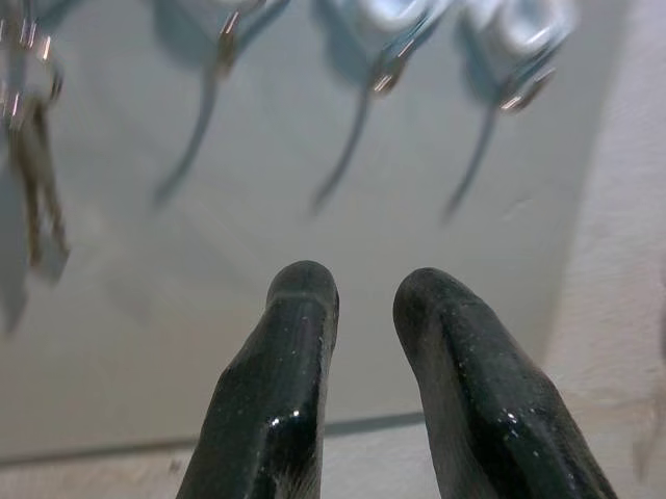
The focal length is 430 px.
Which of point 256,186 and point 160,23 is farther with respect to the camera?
point 256,186

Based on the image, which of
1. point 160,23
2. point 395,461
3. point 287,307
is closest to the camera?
point 287,307

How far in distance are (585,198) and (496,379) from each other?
18.5cm

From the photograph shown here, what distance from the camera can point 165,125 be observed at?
0.143m

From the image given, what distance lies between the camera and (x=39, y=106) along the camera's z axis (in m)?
0.129

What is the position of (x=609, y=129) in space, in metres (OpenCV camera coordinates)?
(0.130, -0.057, 0.201)

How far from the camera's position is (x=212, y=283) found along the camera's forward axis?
6.45 inches

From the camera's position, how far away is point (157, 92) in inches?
5.49

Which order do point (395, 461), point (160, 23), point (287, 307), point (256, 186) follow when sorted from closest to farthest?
point (287, 307), point (160, 23), point (256, 186), point (395, 461)

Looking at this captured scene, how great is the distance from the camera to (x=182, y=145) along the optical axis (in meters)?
0.147

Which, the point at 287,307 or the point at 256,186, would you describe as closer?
the point at 287,307

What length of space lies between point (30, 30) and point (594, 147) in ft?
0.745

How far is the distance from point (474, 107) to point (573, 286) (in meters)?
0.117

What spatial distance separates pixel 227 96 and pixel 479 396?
0.128 m

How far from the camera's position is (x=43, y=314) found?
149mm

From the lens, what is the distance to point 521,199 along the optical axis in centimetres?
19.7

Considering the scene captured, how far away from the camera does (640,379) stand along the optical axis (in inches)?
10.68

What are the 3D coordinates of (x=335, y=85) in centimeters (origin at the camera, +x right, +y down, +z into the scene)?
(0.0, -6.0, 15.7)

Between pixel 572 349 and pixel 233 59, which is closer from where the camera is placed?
pixel 233 59

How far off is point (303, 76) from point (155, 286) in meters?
0.094

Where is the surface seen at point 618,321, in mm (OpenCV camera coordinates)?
(166, 43, 248)

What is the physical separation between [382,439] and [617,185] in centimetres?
17.6

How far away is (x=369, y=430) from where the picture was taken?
0.206 m
